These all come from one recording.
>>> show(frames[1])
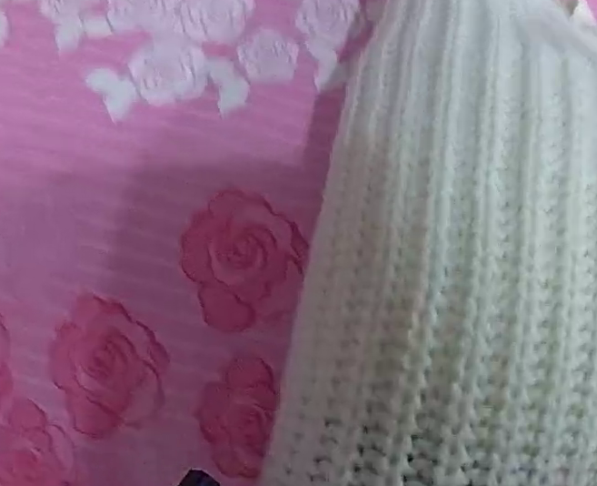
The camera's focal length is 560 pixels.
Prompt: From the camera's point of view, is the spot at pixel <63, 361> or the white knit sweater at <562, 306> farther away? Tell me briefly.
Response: Probably the spot at pixel <63, 361>.

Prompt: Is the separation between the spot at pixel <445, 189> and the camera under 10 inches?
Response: yep

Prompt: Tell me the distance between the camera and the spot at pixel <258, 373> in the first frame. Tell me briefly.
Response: 6.3 inches from the camera.

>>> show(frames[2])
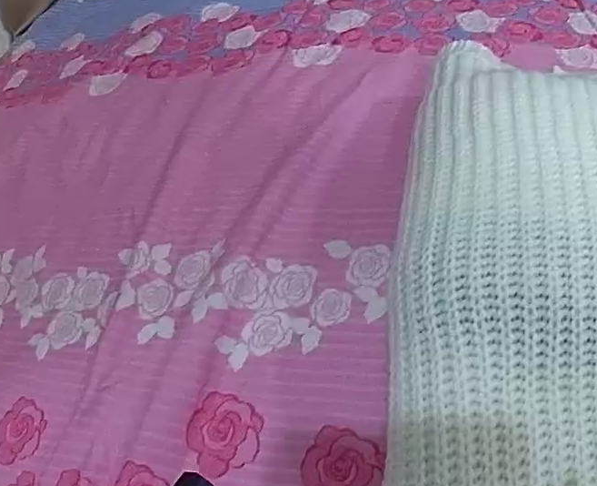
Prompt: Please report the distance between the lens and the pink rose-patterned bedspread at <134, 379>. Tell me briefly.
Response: Somewhere near 10.3 inches.

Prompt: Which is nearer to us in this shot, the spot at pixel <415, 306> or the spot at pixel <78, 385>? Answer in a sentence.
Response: The spot at pixel <415, 306> is closer.

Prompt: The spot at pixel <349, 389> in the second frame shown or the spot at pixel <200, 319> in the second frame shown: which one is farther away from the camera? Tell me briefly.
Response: the spot at pixel <200, 319> in the second frame shown

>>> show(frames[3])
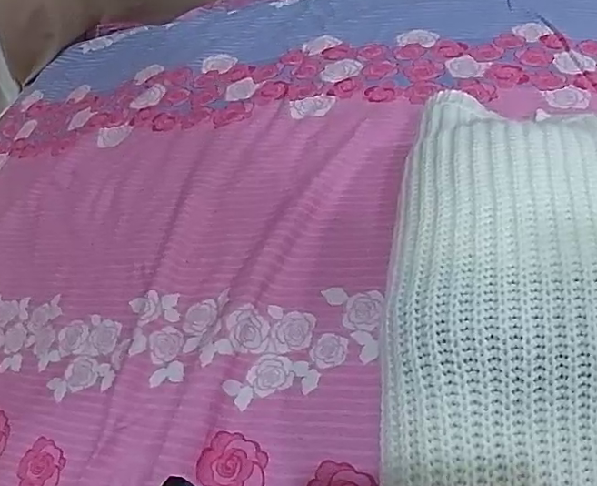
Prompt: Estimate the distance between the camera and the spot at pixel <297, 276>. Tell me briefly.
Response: 12.4 inches or so.

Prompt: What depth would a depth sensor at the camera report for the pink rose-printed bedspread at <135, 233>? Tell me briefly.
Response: Close to 15.3 inches.

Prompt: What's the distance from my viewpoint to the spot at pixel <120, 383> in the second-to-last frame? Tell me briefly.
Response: Estimated at 10.3 inches.

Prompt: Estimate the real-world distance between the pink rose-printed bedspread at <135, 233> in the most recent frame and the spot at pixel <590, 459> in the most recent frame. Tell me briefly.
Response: 12.7 inches

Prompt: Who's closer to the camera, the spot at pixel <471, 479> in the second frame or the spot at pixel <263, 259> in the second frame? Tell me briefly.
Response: Closer: the spot at pixel <471, 479> in the second frame

